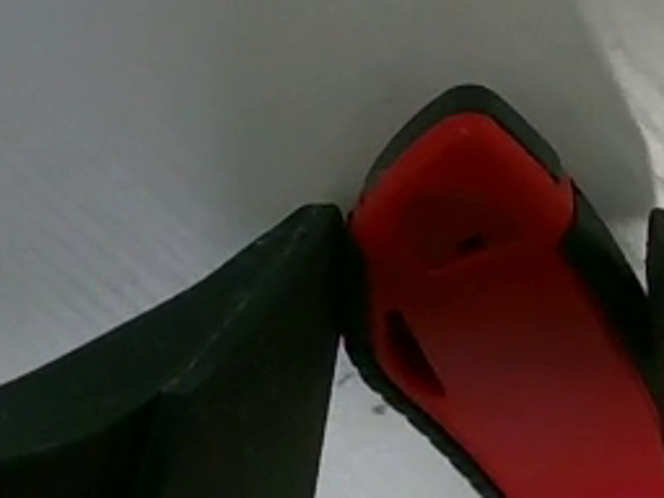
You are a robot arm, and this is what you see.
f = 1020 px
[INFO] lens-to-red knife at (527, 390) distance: 14 cm
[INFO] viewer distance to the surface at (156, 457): 8 cm
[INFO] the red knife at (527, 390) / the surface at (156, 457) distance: 7 cm
